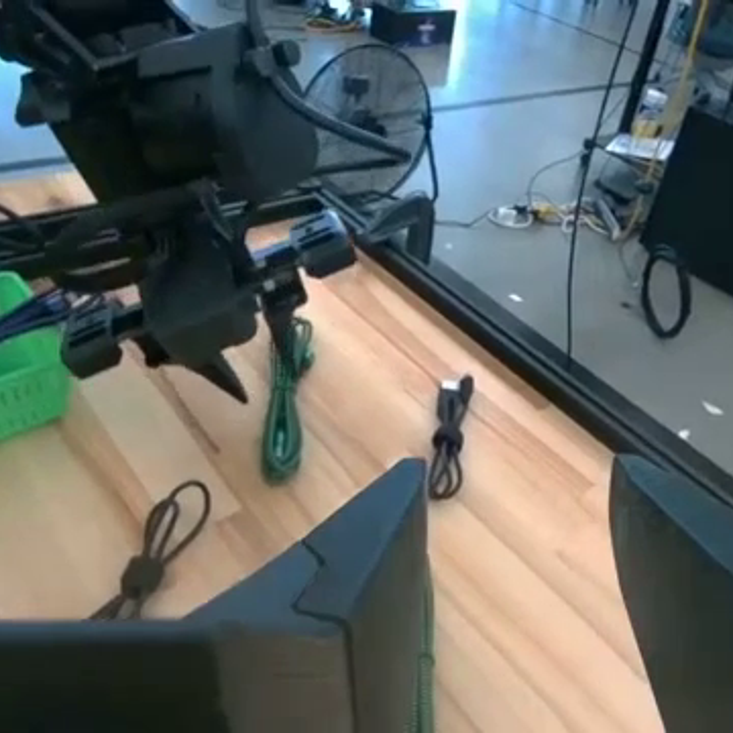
Where does the green basket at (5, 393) sit laterally compared with the fingertips? Reply in plain English.
=> I'd say 28.8 cm left.
Tool tip moves 18 cm along its heading. Still short of the green basket afterwards? Write 1 for yes and 0 for no.
=> 1
